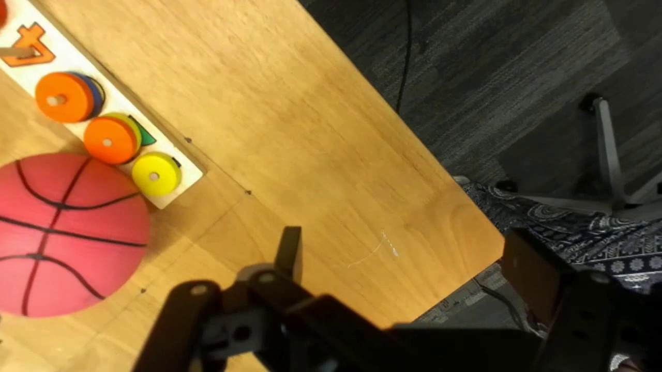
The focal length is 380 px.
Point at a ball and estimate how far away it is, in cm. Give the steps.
Location: (74, 216)
Opposite edges: (74, 155), (74, 311)
Apparent size = 311 − 155 = 156 px
Physical size ≈ 10.9 cm
Distance from the camera = focal length × physical size / apparent size = 380 × 10.9 / 156 = 26.6 cm
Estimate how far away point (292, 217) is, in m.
0.357
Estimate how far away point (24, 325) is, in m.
0.385
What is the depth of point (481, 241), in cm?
37.9
